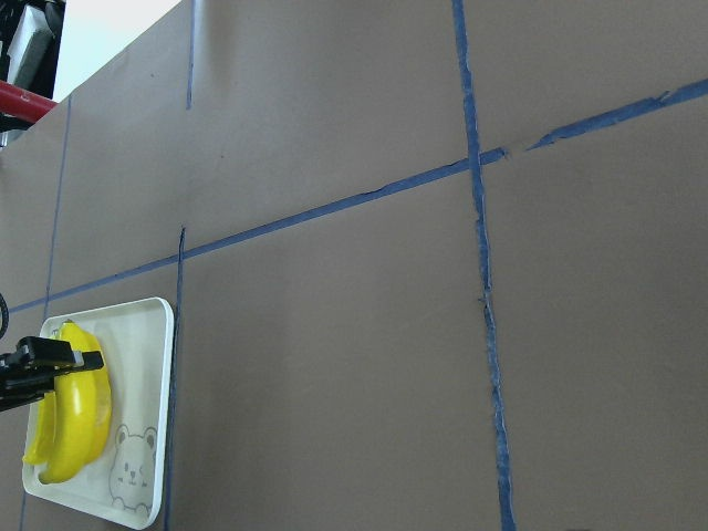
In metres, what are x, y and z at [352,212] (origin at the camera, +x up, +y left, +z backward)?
(0.047, 0.003, -0.473)

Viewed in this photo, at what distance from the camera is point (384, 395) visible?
1.366 ft

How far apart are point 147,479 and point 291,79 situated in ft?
1.608

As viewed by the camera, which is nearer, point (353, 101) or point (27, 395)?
point (353, 101)

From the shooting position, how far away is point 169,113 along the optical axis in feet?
2.364

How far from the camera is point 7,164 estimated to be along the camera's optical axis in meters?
1.162

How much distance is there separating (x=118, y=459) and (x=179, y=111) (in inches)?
18.35

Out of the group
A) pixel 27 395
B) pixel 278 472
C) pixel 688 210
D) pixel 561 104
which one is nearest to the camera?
pixel 688 210

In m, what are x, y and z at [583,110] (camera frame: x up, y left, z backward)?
(0.107, -0.158, -0.355)

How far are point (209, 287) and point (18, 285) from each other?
61.9 centimetres

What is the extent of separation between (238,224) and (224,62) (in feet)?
0.752

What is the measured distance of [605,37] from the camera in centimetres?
35.4

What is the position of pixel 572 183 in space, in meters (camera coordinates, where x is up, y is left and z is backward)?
(0.055, -0.149, -0.351)

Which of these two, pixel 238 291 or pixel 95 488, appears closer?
pixel 238 291

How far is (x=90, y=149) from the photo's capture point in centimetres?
87.6

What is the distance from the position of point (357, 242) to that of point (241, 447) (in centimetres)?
23.9

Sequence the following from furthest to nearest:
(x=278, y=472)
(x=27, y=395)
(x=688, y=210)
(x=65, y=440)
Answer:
(x=65, y=440) > (x=27, y=395) > (x=278, y=472) > (x=688, y=210)

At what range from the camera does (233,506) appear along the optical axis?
504 millimetres

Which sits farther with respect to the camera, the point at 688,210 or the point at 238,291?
the point at 238,291

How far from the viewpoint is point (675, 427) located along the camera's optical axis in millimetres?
290

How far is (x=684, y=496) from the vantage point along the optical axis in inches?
11.08

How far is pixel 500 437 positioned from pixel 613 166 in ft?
0.645

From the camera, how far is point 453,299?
393mm
